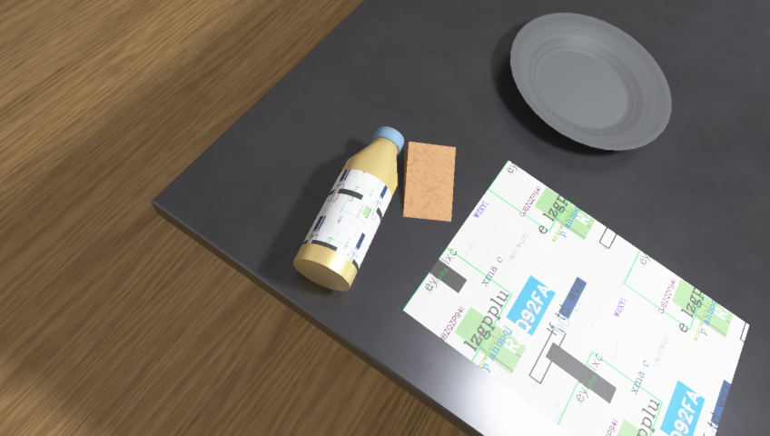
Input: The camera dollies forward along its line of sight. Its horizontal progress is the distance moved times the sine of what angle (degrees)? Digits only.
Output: 27
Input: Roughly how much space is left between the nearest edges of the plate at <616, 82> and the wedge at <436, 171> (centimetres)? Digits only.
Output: 10.9
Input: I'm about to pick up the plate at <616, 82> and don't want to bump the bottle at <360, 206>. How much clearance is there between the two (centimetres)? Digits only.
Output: 15.8
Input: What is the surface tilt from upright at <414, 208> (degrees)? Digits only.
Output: 73
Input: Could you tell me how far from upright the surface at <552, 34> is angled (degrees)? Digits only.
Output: 61
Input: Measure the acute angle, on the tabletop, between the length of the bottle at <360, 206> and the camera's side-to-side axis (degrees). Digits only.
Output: 68
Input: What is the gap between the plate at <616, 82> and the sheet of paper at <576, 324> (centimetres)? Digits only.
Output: 5.7
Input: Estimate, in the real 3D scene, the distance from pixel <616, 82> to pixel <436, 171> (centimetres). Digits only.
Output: 29.1
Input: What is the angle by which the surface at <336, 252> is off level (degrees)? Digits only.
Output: 11
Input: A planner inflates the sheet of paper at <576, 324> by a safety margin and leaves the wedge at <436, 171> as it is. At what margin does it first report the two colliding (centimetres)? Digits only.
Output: 1.1
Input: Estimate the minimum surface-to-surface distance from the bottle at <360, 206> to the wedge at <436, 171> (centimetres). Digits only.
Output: 0.7
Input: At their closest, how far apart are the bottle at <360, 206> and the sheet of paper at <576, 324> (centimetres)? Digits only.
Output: 5.6
